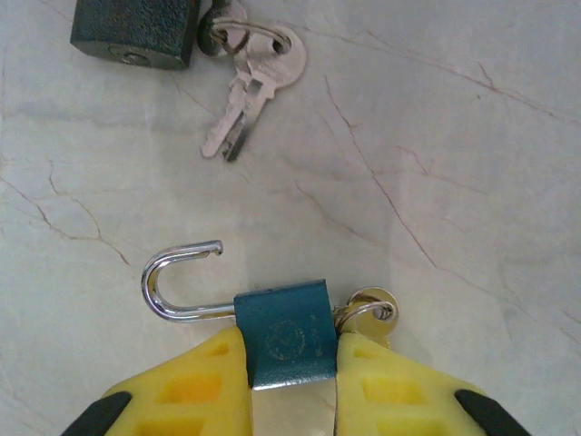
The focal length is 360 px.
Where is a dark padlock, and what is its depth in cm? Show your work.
Location: (133, 32)
Edge pixels: (71, 34), (195, 34)
Size in pixels = 195 - 71 = 124 px
Real size ≈ 3.3 cm
Depth = focal length × real size / size in pixels = 360 × 3.3 / 124 = 9.6 cm
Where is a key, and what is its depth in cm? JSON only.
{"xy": [275, 70], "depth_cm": 10.0}
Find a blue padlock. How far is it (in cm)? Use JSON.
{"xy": [285, 322], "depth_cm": 8.5}
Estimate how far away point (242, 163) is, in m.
0.102
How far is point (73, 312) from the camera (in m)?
0.106
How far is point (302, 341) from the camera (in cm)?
8.4
